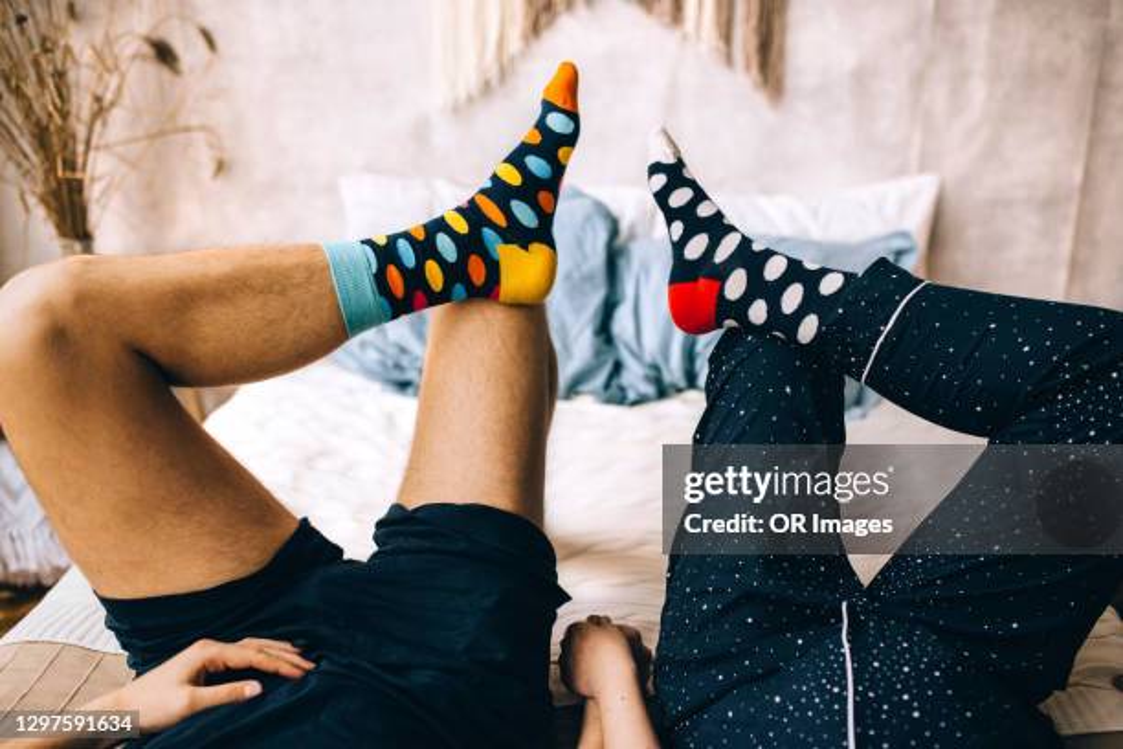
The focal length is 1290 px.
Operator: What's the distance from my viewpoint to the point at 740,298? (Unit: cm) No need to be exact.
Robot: 135cm from the camera.
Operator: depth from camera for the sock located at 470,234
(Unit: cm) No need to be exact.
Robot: Estimated at 134cm.
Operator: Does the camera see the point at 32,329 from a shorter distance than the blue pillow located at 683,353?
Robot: Yes.
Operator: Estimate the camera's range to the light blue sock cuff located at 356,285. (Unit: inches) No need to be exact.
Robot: That's 49in.
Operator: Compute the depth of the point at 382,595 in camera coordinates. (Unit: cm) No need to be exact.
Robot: It's about 121cm away.
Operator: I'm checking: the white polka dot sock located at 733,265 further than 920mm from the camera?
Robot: Yes.
